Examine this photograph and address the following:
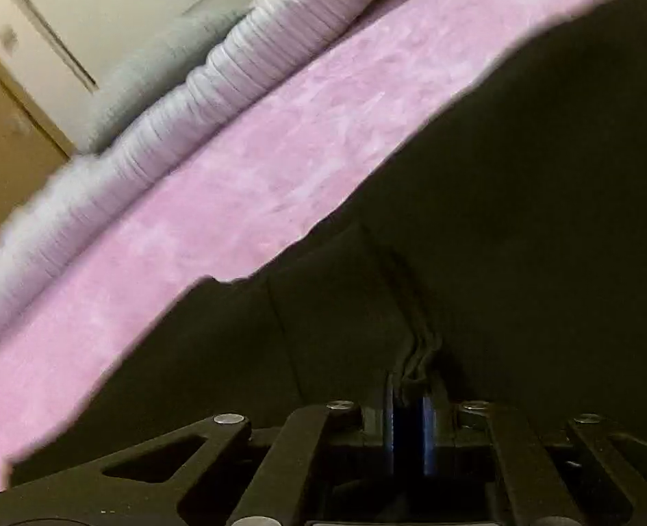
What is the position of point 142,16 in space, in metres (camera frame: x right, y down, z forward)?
(-0.795, -1.013, 1.885)

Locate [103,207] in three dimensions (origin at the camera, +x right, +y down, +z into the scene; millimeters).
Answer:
(-385, -95, 835)

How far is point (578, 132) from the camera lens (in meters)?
0.146

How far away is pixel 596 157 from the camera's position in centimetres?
13.9

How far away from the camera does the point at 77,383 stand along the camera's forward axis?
50.9 centimetres

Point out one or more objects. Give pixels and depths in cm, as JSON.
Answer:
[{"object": "black garment", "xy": [612, 210], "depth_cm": 12.9}]

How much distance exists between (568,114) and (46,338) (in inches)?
32.13

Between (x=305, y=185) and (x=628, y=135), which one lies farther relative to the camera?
(x=305, y=185)

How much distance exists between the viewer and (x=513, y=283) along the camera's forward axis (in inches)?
5.63

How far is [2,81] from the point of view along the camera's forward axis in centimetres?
189.5

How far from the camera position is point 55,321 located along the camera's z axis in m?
0.768

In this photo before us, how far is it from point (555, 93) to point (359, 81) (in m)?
0.408

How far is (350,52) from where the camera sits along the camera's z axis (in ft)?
2.134

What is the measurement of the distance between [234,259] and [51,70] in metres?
2.066

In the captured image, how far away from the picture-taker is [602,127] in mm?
141

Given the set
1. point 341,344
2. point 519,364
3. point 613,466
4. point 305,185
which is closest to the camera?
point 613,466

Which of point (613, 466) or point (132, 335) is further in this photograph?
point (132, 335)

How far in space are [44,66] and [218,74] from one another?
5.558 feet
